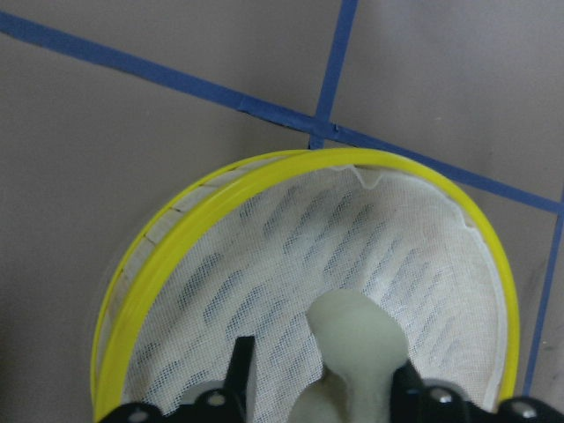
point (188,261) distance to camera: 183 millimetres
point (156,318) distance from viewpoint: 181 millimetres
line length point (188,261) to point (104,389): 60 millimetres
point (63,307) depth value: 191 millimetres
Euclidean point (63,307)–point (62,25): 130 millimetres
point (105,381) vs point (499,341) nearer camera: point (105,381)
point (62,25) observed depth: 184 millimetres
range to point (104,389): 145 millimetres
